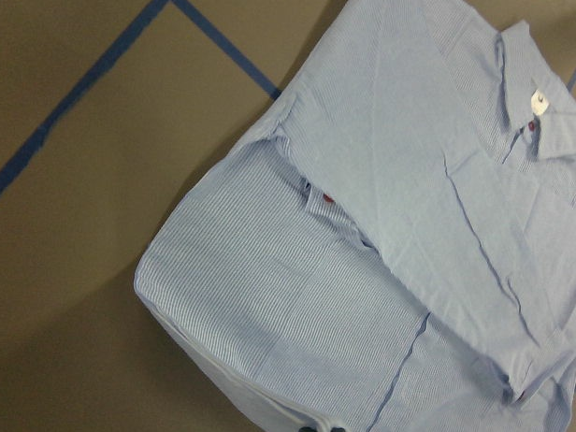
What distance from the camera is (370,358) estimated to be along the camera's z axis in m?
0.41

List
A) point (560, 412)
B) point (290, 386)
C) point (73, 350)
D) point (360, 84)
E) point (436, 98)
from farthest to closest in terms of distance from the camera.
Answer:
point (560, 412), point (436, 98), point (360, 84), point (290, 386), point (73, 350)

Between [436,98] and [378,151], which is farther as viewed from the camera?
[436,98]

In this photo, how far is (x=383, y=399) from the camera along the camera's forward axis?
41.8cm

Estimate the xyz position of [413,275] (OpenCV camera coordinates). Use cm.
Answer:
(12.4, 5.9, 42.8)

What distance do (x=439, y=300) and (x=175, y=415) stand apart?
27.4cm

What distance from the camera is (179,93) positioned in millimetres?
331

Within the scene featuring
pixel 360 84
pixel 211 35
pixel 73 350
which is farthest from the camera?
pixel 360 84

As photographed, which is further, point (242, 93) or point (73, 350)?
point (242, 93)

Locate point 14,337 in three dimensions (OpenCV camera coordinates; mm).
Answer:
(-180, 80, 286)

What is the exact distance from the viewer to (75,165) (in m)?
0.30

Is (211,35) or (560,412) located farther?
(560,412)

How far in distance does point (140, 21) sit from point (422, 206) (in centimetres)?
30.0

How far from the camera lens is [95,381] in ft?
1.01

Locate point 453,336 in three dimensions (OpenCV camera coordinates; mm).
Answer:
(176, 128, 461)

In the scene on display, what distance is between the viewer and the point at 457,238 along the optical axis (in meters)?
0.46

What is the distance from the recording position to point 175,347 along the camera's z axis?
33.1cm

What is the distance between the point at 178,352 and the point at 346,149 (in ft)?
0.73

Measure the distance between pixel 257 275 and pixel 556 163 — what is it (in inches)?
16.33

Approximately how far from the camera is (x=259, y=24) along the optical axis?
0.36m

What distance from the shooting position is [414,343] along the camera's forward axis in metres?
0.44

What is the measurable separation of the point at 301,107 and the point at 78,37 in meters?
0.17

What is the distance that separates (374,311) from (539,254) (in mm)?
246
